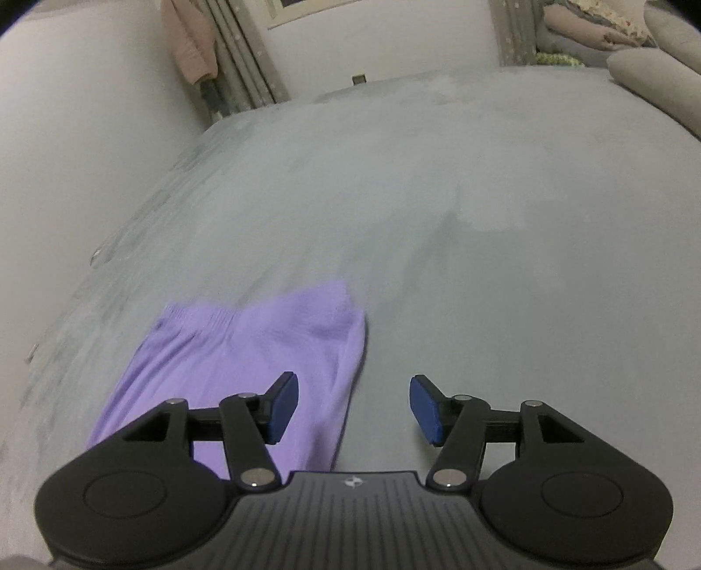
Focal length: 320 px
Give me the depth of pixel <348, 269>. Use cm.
30.6
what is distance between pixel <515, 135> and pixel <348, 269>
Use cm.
36.0
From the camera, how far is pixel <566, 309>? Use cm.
21.2
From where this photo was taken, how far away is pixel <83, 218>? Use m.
1.052
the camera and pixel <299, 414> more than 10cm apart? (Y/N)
Y
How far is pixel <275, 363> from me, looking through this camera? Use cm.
25.2
